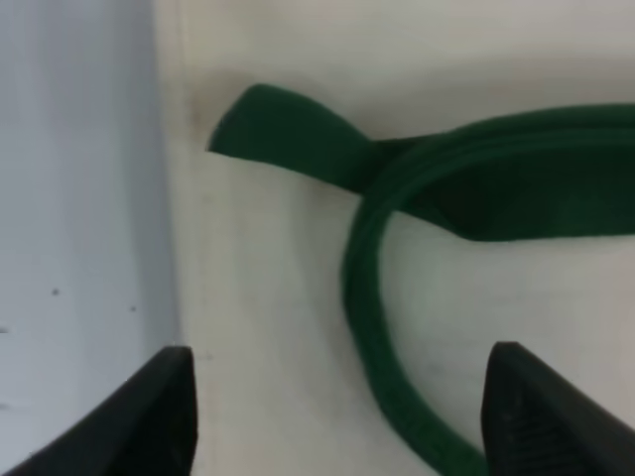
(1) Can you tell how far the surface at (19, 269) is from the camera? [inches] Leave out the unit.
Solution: 10.4
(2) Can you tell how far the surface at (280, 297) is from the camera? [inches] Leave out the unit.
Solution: 9.9
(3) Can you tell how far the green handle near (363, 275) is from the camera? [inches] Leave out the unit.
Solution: 9.5
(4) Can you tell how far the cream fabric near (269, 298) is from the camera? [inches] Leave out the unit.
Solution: 9.9
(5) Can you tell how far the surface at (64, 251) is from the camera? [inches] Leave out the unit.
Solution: 10.3
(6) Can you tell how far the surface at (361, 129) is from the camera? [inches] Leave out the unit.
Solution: 9.5
